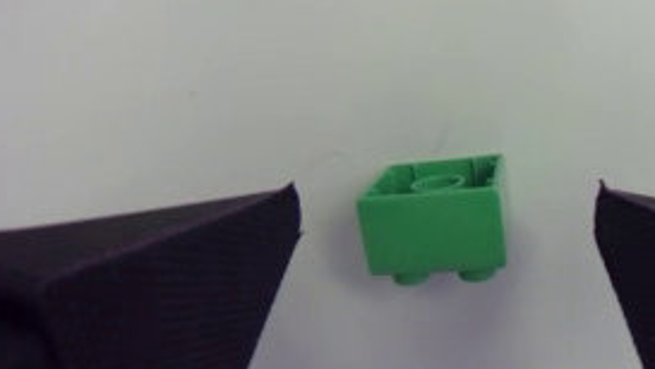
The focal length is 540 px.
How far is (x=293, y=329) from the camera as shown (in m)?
0.179

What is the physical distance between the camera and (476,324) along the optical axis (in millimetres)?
156

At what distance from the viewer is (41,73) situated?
7.55 inches

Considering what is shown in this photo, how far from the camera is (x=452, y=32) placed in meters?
0.134

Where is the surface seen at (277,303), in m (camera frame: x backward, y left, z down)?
(-0.178, 0.018, 0.040)

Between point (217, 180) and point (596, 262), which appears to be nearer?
point (596, 262)

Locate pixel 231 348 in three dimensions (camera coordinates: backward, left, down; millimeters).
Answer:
(-91, 17, 29)

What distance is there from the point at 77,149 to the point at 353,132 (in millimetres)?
111

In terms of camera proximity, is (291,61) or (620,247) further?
(291,61)

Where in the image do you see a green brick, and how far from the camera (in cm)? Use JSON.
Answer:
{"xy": [437, 219], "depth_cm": 11.6}

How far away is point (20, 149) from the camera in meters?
0.208

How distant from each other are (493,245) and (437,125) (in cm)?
4.2

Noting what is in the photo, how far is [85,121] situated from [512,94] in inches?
5.86

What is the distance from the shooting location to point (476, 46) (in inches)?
5.23

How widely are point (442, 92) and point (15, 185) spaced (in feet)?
0.621

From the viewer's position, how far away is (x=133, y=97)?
0.176 metres

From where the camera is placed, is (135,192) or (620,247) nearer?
(620,247)

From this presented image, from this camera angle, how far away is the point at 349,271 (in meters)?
0.165
